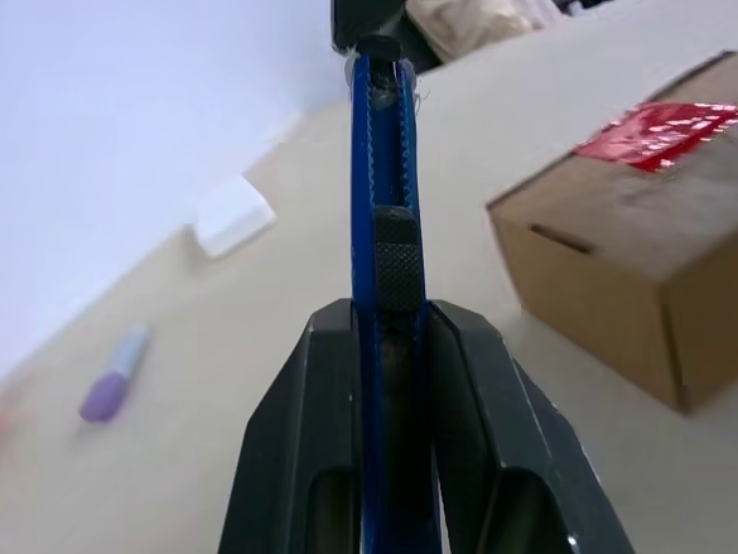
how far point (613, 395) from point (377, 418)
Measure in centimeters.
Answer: 13.9 cm
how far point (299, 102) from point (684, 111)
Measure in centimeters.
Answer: 73.4 cm
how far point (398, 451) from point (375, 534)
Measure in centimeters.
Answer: 1.3 cm
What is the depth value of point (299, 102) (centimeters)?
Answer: 85.7 cm
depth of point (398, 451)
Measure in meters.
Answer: 0.080 m
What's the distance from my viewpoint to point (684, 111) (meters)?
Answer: 0.207 m
